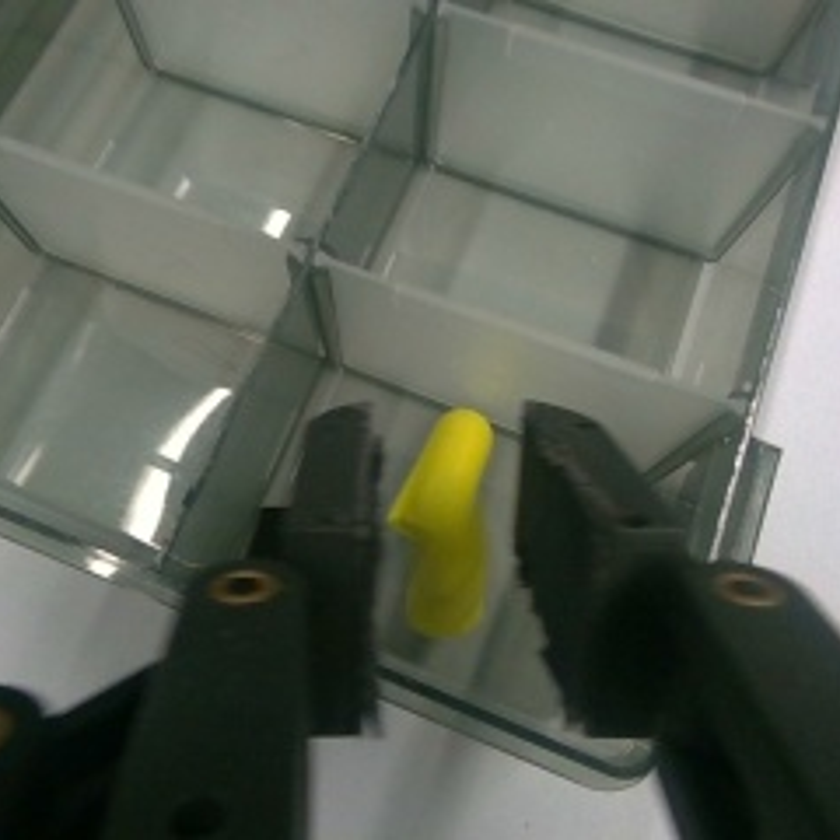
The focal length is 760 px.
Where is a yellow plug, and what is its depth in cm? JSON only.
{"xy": [435, 516], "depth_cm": 12.5}
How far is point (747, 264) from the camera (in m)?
0.154
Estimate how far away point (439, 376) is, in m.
0.130
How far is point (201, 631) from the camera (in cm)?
6.3
